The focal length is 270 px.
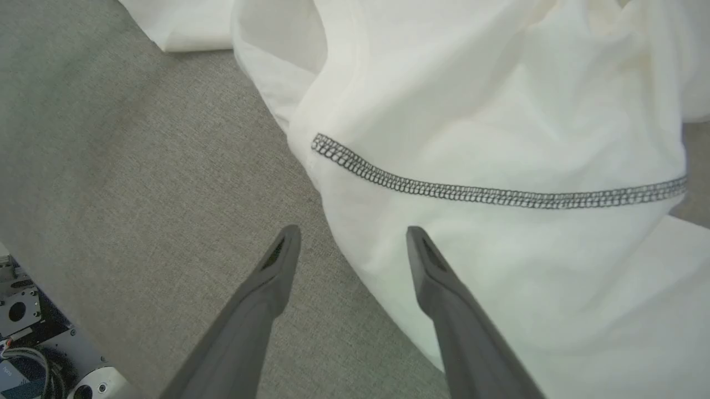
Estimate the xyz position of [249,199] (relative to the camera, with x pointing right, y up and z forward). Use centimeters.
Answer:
(-6.2, 1.2, 15.9)

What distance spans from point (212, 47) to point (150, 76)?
0.050 meters

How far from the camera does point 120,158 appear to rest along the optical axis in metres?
0.176

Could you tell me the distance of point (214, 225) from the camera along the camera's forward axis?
0.160 m

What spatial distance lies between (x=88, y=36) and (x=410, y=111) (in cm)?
28.2

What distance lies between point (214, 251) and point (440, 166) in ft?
0.462

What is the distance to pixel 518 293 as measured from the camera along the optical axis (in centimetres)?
14.9

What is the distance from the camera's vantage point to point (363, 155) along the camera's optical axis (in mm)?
152

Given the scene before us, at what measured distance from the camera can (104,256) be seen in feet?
0.544

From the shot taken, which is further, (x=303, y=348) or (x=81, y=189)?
(x=81, y=189)

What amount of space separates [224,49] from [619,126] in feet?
0.852

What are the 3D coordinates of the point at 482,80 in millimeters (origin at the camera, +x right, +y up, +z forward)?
(74, 81, 158)

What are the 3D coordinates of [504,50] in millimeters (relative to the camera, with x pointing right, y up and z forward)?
(85, 97, 154)

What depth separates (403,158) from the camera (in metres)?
0.159

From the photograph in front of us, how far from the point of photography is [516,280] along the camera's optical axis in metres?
0.151

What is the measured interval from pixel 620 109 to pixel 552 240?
0.086 m

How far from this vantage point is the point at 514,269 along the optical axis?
0.151 metres

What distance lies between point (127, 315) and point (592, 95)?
0.304 meters

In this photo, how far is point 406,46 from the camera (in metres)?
0.153
